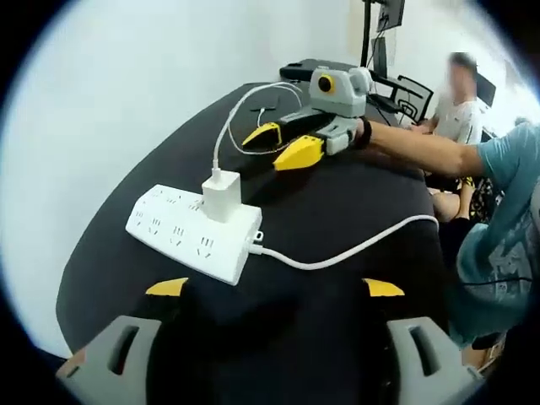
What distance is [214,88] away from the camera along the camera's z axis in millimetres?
567

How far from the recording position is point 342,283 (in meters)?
0.184

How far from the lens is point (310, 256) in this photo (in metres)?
0.209

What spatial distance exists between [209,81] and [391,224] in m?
0.712

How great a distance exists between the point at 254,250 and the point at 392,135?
298 mm

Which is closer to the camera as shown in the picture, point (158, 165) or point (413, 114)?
point (158, 165)

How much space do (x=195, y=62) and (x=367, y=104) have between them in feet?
2.154

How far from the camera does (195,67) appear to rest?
0.431 meters

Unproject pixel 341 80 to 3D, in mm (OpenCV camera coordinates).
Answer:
(86, -156, 175)

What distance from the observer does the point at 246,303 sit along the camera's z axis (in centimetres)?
17.6

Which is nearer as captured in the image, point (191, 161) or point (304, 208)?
point (304, 208)

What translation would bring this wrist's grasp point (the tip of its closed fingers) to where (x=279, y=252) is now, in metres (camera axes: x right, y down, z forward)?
(0.010, 0.010, 0.091)

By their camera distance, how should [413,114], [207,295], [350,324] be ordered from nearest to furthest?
1. [350,324]
2. [207,295]
3. [413,114]

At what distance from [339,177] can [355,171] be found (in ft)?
0.132

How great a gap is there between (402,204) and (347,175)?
0.382 feet

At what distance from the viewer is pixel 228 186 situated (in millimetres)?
184

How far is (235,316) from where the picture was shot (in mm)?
166

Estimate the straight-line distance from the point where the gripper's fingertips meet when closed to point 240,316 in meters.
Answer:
0.091

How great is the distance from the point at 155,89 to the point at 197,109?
20.3cm

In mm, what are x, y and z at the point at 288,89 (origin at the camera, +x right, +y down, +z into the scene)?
(65, -472, 632)

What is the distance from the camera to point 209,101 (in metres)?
0.572

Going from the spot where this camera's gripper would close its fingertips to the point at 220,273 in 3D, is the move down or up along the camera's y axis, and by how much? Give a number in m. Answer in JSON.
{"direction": "down", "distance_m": 0.024}

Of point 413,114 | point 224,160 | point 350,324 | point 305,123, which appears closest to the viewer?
point 350,324

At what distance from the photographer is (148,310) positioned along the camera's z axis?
6.3 cm

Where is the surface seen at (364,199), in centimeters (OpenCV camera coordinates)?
(14.6, -0.6, 26.0)

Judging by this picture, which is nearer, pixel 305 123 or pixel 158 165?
pixel 305 123

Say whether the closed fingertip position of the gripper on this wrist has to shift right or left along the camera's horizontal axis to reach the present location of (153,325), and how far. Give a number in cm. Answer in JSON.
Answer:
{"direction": "left", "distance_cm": 5.4}
